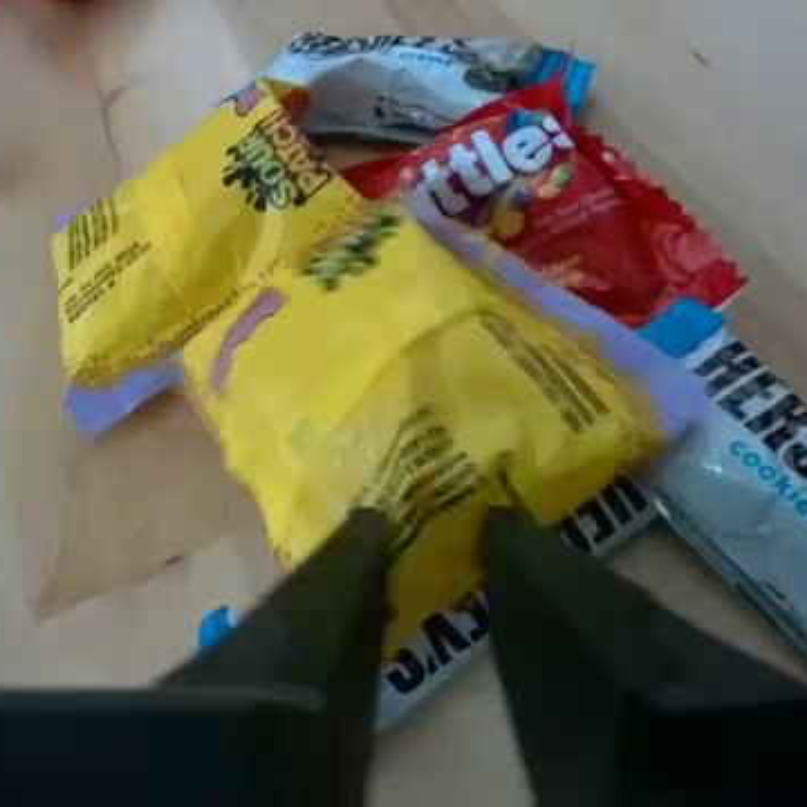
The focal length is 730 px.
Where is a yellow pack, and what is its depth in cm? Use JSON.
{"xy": [236, 200], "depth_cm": 15.0}
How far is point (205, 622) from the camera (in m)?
0.131
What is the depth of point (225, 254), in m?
0.149
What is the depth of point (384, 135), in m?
0.179
